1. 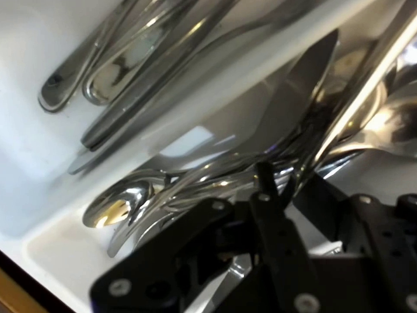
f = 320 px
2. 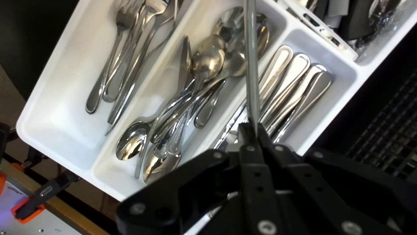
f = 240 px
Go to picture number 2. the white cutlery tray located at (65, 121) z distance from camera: 31.3 centimeters
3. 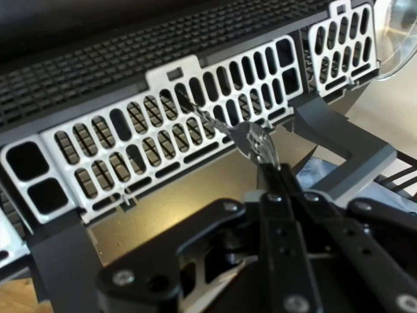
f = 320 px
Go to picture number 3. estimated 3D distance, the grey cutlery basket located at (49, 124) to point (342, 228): 17.3 centimeters
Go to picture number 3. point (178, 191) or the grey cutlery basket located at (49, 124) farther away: point (178, 191)
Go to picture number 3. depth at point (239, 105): 25.6 centimeters
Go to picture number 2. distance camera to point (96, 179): 28.7 centimeters
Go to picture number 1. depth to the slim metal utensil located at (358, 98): 14.8 centimeters
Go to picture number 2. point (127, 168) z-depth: 32.3 centimeters
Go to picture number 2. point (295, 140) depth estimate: 28.1 centimeters
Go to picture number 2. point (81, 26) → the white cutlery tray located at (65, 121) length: 12.6 centimeters
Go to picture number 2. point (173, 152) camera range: 31.0 centimeters
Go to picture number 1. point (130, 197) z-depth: 19.1 centimeters
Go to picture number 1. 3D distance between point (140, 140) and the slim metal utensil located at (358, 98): 10.9 centimeters
